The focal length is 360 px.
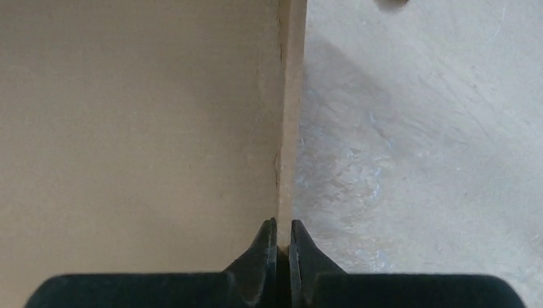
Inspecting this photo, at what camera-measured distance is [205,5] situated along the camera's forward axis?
0.159 meters

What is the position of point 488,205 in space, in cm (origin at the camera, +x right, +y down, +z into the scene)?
(12.9, 3.1, 20.7)

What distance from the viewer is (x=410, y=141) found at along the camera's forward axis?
205 millimetres

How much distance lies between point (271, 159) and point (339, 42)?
0.284 feet

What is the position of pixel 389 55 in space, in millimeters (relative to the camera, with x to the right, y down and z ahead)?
(69, -57, 205)

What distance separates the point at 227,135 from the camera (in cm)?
16.2

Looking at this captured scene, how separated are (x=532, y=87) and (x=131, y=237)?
0.791 ft

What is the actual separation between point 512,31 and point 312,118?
0.136m

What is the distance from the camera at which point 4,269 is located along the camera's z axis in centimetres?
16.5

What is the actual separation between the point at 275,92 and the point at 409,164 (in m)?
0.096

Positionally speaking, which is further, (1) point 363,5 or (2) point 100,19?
(1) point 363,5

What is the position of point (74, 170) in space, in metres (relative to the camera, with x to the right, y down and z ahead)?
(-0.087, 0.007, 0.161)

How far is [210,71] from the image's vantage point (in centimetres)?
16.0

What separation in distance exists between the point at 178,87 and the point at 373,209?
0.124m

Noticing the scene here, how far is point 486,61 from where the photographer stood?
209 mm

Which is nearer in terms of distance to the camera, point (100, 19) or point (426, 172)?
point (100, 19)

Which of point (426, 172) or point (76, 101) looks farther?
point (426, 172)

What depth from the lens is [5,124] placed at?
0.529 ft

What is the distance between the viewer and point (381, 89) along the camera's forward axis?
0.672ft

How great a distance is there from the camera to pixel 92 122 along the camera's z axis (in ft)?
0.526

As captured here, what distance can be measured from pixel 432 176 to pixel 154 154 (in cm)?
15.3
